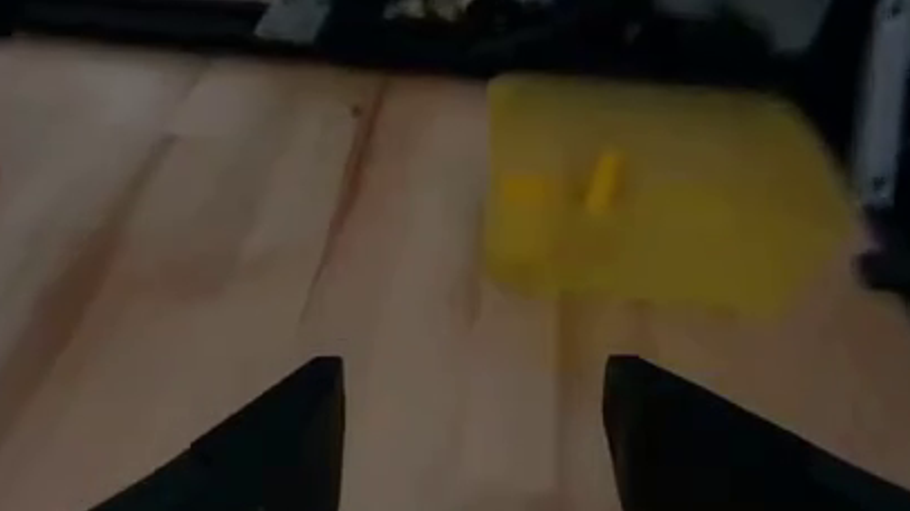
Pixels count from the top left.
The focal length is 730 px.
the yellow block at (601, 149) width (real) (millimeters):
180
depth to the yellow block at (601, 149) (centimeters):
45.9
